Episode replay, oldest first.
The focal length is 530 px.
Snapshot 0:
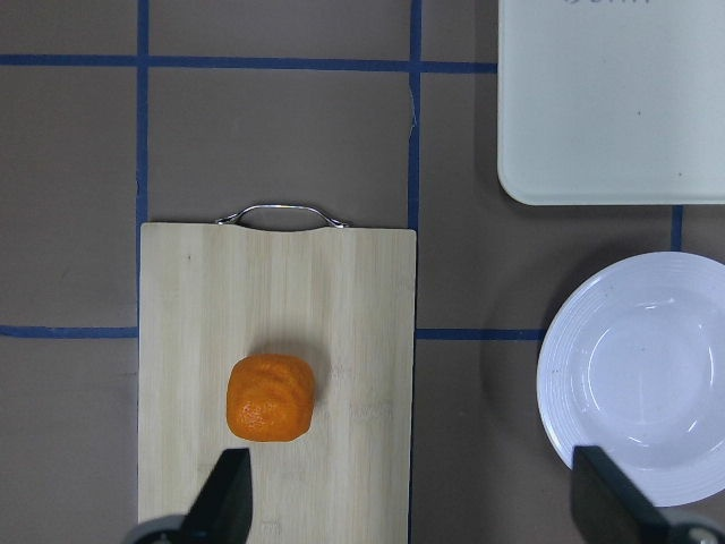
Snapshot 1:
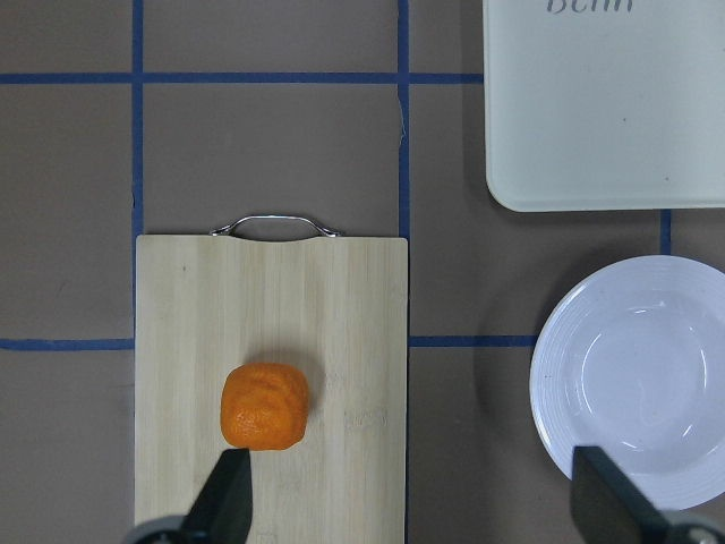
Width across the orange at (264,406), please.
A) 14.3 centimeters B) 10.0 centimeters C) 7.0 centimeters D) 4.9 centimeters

C

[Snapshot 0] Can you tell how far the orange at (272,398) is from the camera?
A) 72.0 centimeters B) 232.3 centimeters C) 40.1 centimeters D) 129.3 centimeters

C

